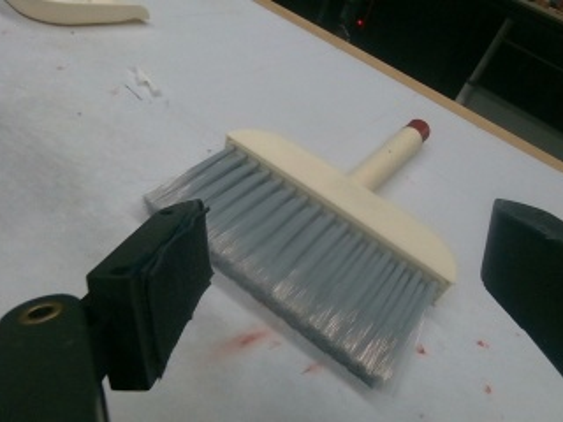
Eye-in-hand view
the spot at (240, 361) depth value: 16.4 centimeters
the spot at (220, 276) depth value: 19.2 centimeters
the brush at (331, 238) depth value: 20.8 centimeters
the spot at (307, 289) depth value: 18.5 centimeters
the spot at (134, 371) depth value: 7.0 centimeters
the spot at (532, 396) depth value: 18.4 centimeters
